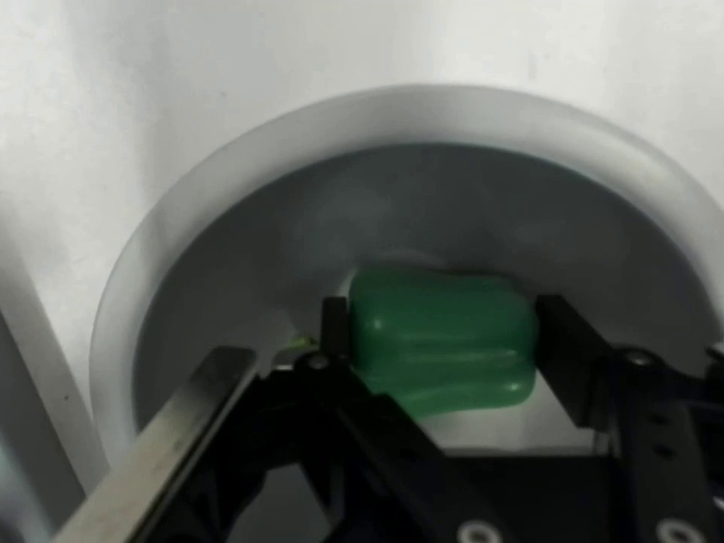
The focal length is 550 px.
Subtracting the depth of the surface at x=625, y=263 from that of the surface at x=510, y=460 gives -33 mm.
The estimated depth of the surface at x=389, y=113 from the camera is 109 mm.
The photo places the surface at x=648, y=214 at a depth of 118 mm.
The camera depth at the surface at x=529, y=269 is 133 mm.
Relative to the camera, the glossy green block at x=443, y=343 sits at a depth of 129 mm.
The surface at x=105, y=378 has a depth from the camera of 130 mm.
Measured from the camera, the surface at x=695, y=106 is 111 mm away.
